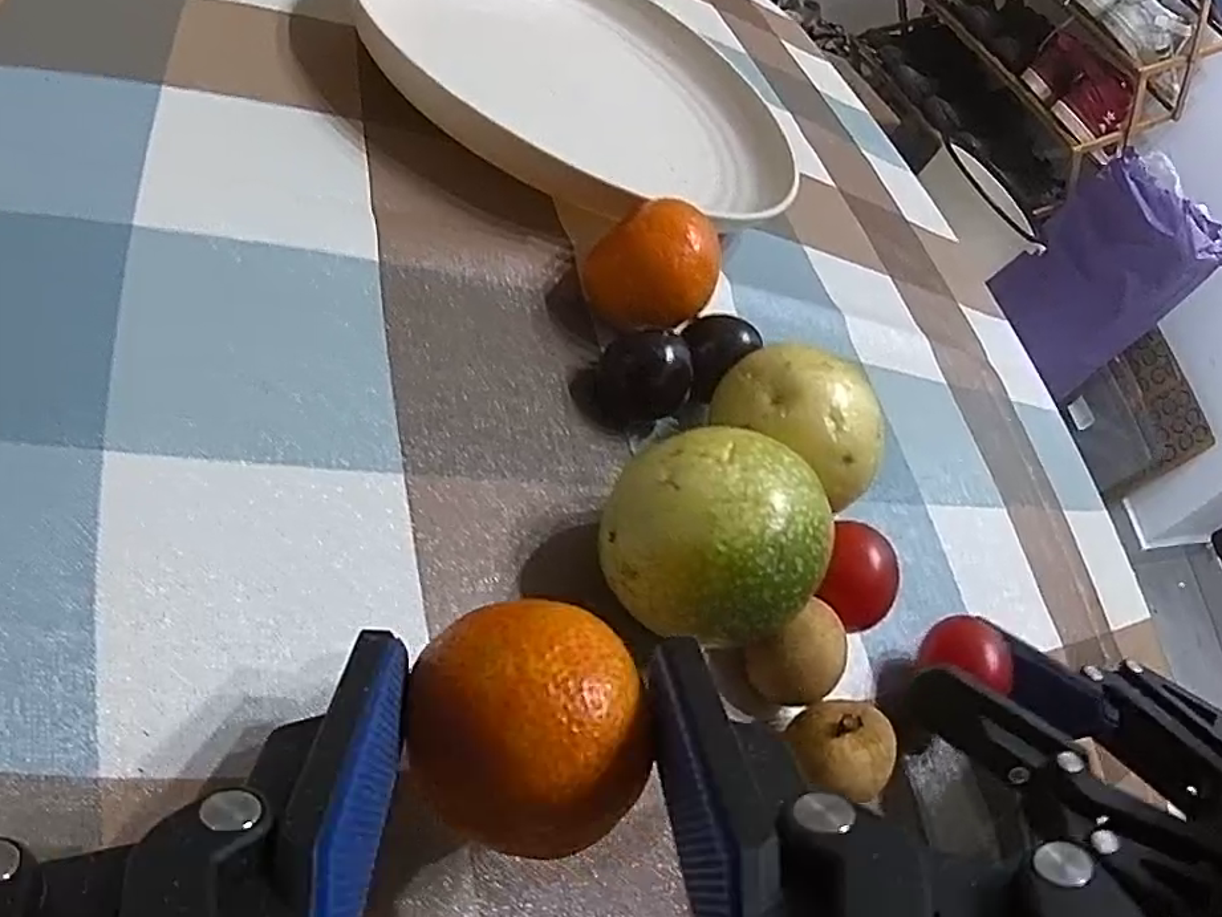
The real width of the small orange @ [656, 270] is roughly 0.046 metres.
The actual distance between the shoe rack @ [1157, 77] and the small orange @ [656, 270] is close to 1.809 metres.
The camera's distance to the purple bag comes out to 1.218 metres.
